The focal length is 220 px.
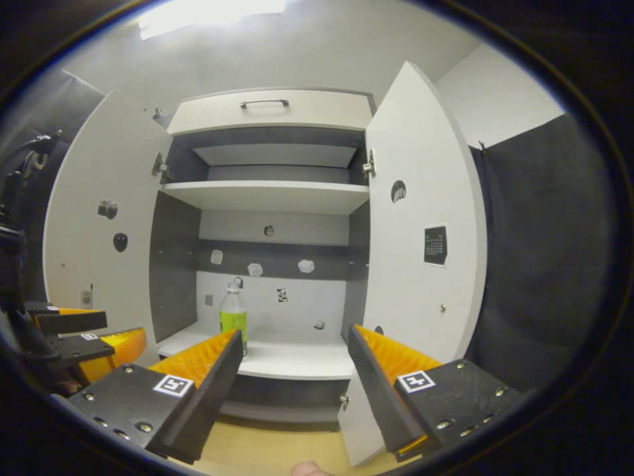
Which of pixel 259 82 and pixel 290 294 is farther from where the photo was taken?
pixel 259 82

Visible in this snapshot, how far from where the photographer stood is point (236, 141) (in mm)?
469

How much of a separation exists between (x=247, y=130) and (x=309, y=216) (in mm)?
342

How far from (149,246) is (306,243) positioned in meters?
0.438

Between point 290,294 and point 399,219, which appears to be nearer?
point 399,219

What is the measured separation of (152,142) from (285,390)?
870 mm

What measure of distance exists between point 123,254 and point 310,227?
51.0 centimetres

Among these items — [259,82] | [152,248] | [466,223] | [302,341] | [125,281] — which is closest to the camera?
[466,223]

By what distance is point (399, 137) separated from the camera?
0.266 m

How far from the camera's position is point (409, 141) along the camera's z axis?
23.7cm

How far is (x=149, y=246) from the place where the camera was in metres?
0.352

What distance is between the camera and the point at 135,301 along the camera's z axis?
0.953 ft

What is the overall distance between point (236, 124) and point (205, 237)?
1.350 ft

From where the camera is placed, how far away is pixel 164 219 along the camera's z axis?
41.6cm

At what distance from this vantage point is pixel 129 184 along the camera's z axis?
264mm

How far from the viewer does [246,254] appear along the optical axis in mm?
625

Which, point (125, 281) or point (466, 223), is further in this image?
point (125, 281)

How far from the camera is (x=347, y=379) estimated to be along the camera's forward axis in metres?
0.382

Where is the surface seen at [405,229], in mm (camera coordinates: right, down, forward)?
(117, -13, 262)

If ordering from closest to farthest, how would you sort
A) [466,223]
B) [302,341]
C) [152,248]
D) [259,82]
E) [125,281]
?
[466,223]
[125,281]
[152,248]
[302,341]
[259,82]

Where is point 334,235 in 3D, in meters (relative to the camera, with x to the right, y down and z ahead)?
(0.055, -0.010, 0.653)

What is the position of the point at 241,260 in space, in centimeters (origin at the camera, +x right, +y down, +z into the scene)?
(-23.3, 7.8, 62.2)

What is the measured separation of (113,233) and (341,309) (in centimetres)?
64.5
